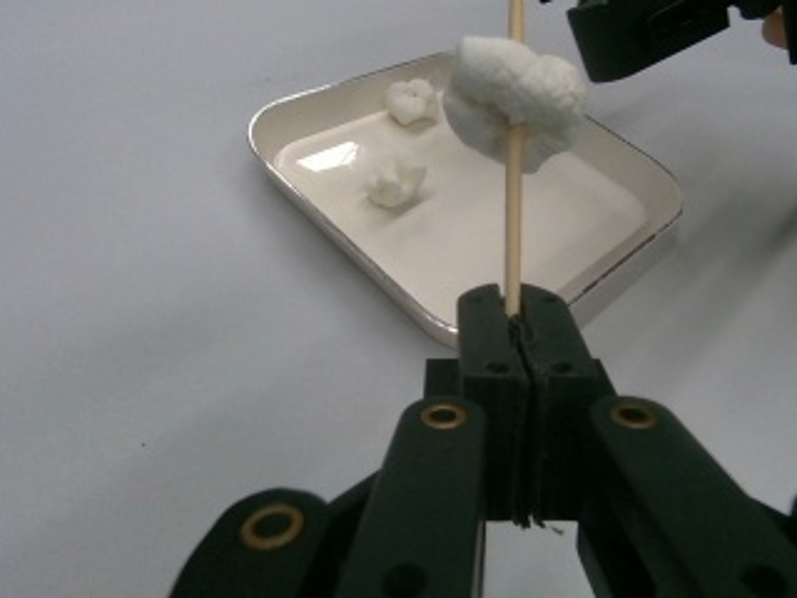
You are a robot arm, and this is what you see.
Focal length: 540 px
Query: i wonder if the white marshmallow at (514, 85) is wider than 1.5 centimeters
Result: yep
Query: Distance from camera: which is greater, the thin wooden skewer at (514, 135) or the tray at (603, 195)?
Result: the tray
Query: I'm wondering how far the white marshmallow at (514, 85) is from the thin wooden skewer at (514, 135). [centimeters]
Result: 1.3 centimeters
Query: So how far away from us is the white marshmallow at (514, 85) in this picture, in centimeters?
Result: 10.4 centimeters
